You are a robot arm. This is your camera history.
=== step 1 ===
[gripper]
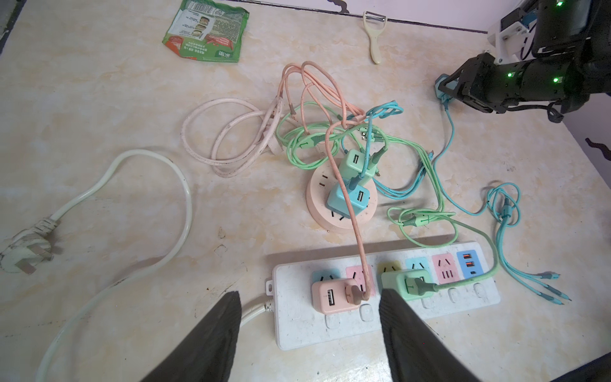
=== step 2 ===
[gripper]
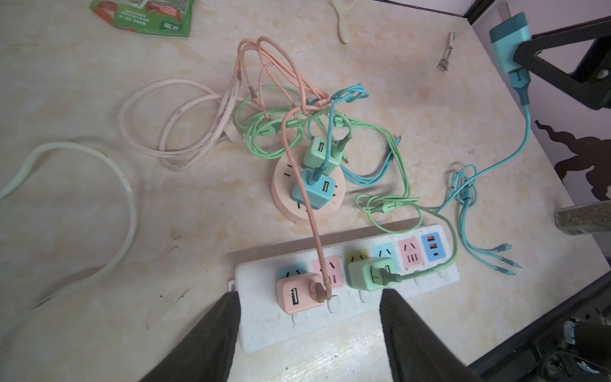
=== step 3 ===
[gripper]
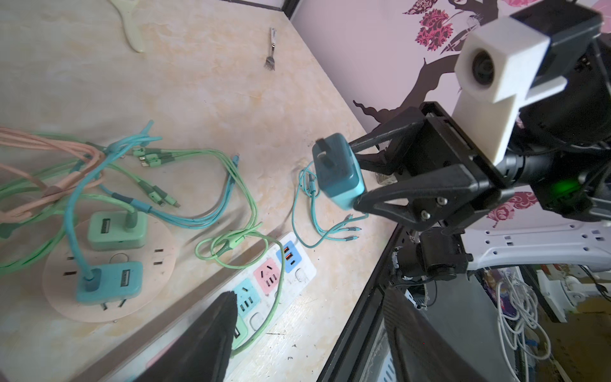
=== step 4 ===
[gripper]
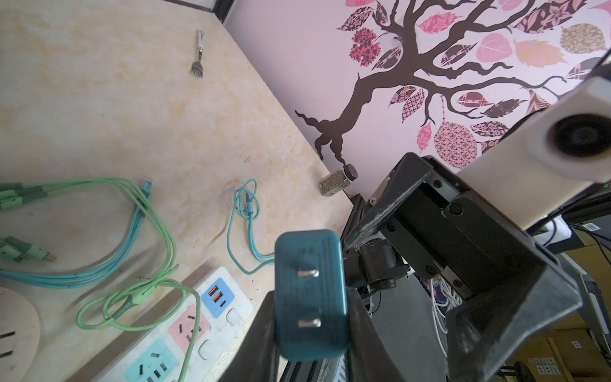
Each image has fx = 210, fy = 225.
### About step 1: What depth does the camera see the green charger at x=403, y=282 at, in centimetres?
22.2cm

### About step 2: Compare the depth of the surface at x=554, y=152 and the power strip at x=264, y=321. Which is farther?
The surface at x=554, y=152

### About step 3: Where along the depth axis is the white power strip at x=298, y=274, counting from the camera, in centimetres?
32.3cm

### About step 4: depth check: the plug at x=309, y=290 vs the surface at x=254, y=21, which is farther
The surface at x=254, y=21

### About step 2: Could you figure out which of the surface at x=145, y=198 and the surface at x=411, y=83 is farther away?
The surface at x=411, y=83

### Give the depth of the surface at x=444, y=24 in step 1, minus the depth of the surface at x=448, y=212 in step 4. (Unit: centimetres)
48.7cm

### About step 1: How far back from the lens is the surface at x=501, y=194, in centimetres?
40.0cm

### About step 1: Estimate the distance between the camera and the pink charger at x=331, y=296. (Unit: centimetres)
20.3cm

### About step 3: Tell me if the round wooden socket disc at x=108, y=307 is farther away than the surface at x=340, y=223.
Nope

